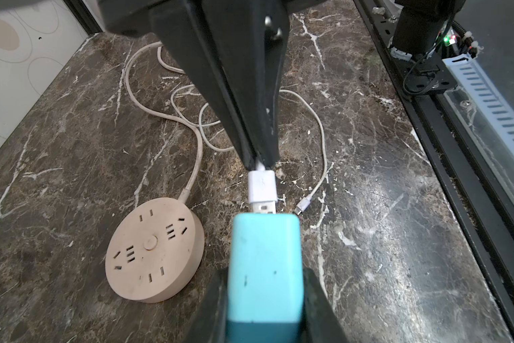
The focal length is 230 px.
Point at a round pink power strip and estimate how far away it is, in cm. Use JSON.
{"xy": [155, 251], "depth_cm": 24.1}
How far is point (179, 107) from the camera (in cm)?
40.8
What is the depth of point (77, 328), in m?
0.238
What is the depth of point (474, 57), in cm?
36.4
